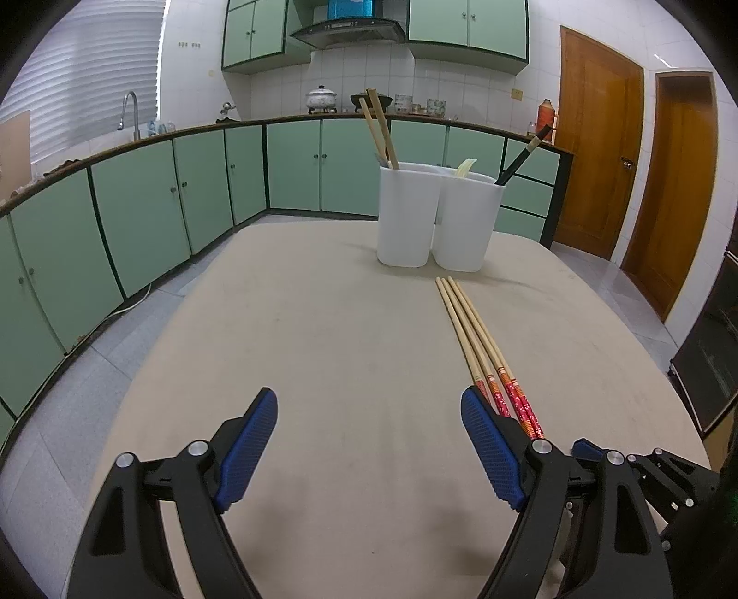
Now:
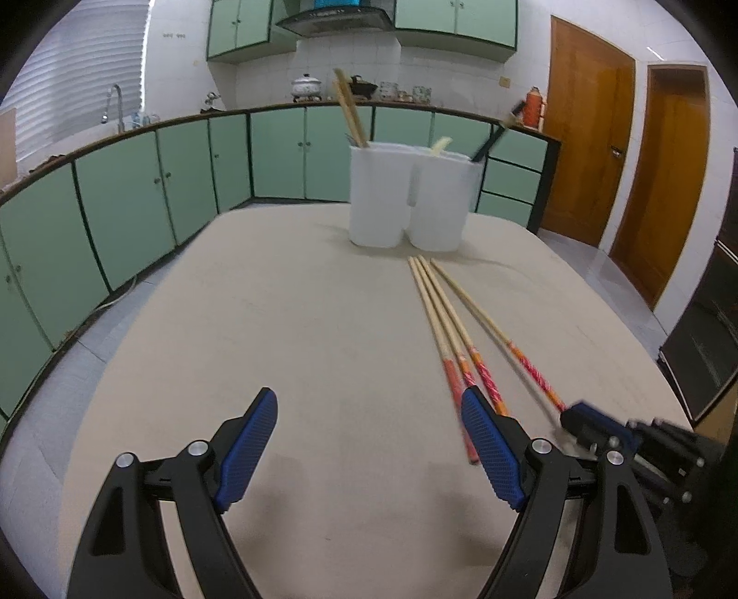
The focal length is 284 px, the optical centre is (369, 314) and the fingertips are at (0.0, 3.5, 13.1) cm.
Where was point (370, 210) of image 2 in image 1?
[397, 230]
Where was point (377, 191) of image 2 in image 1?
[406, 212]
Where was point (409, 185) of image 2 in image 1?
[437, 206]
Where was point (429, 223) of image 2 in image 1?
[454, 243]
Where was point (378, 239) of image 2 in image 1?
[406, 259]
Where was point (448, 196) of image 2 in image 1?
[473, 217]
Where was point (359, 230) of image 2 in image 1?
[386, 249]
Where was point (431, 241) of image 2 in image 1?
[456, 261]
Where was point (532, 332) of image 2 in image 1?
[553, 352]
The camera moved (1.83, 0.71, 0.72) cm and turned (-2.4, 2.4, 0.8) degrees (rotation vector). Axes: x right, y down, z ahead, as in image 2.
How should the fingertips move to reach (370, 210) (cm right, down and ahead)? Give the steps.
Match in image 1: (397, 230)
Lens distortion: too large to triangulate
Depth by eye ≈ 30.6 cm
Right of the camera ≈ 0.1 cm
Down from the camera ≈ -11.7 cm
From the fingertips = (right, down, depth) - fingertips = (0.1, -11.7, 30.6) - (0.0, 3.5, 13.1) = (0.1, -15.2, 17.5) cm
Would closing now pinch that exact spot? no
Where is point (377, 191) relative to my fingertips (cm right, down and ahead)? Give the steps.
Match in image 1: (406, 212)
Lens distortion: too large to triangulate
Depth by eye ≈ 28.9 cm
Right of the camera ≈ 0.9 cm
Down from the camera ≈ -13.4 cm
From the fingertips = (right, down, depth) - fingertips = (0.9, -13.4, 28.9) - (0.0, 3.5, 13.1) = (0.9, -16.9, 15.8) cm
Would closing now pinch that exact spot? no
